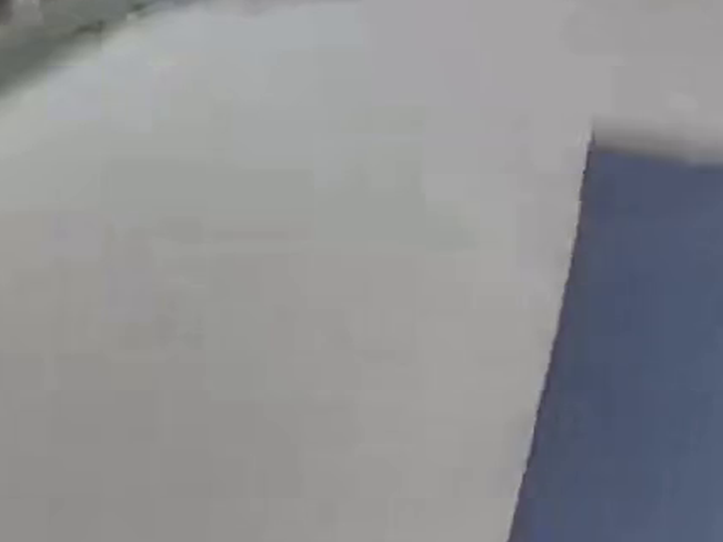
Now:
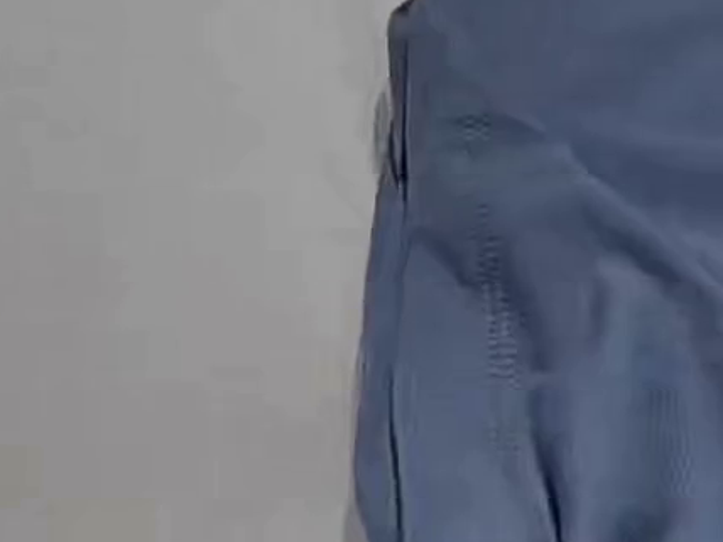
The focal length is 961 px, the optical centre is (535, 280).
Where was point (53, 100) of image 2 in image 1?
[357, 252]
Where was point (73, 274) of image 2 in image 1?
[388, 339]
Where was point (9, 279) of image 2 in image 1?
[347, 338]
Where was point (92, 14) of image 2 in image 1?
[372, 207]
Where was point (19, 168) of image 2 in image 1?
[342, 284]
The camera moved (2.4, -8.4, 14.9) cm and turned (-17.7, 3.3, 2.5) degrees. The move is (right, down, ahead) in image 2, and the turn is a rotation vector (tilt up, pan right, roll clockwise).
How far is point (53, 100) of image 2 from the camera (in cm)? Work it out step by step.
In image 1: (357, 252)
Lens distortion: too large to triangulate
Depth by eye: about 22.9 cm
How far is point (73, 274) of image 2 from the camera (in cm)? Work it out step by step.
In image 1: (388, 339)
Lens distortion: too large to triangulate
Depth by eye: about 19.6 cm
